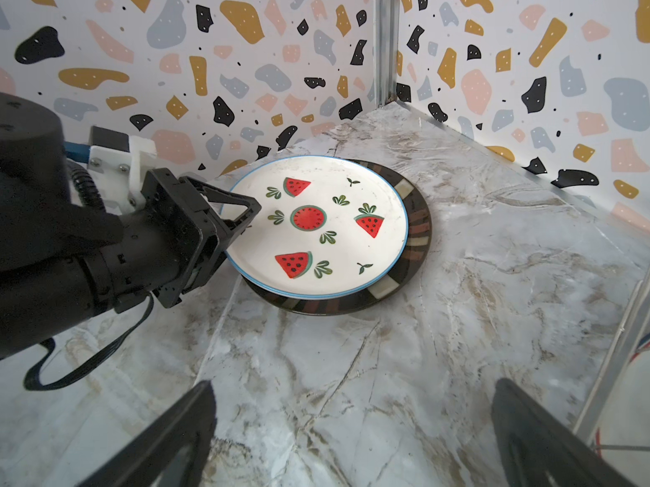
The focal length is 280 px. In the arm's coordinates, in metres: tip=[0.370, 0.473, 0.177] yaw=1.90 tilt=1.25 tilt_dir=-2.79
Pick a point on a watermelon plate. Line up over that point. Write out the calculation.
Watermelon plate: pixel (320, 224)
Spot straight below the gripper: (364, 467)
Offset right in the picture ≈ -0.043 m
Offset up in the picture ≈ 0.208 m
Picture right, in the arm's axes = (cos(yaw), sin(yaw)) = (cos(1.90), sin(1.90)) = (-0.323, 0.946)
Picture up, in the arm's axes = (-sin(yaw), cos(yaw)) = (-0.946, -0.323)
Move = offset right * picture right + offset up * picture up = -0.043 * (-0.323, 0.946) + 0.208 * (-0.946, -0.323) = (-0.183, -0.108) m
Target = tip + move = (0.370, 0.473) + (-0.183, -0.108) = (0.187, 0.365) m
Distance to move = sqrt((-0.183)^2 + (-0.108)^2) = 0.212 m
Already lined up (within 0.02 m)? 0.212 >= 0.02, so no
